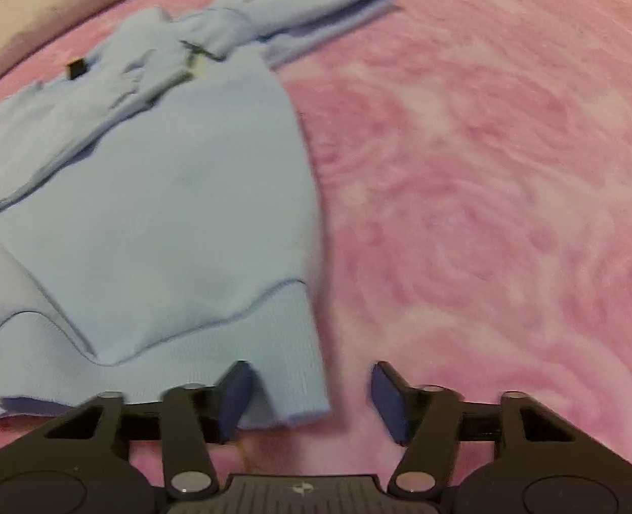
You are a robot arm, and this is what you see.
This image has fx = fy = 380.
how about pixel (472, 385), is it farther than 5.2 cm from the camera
Yes
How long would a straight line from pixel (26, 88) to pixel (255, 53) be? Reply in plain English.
The vector from pixel (26, 88) to pixel (255, 53) has a length of 42.4 cm.
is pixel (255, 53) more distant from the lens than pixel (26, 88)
No
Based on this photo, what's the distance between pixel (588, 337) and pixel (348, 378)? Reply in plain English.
The estimated distance from pixel (348, 378) to pixel (588, 337) is 10.3 cm.
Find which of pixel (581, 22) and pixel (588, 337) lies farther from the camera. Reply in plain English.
Between pixel (588, 337) and pixel (581, 22), the one that lies farther from the camera is pixel (581, 22).
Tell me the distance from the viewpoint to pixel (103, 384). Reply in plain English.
The depth at pixel (103, 384) is 13.2 cm.
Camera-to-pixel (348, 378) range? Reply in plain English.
The distance between the lens and pixel (348, 378) is 13.7 cm.
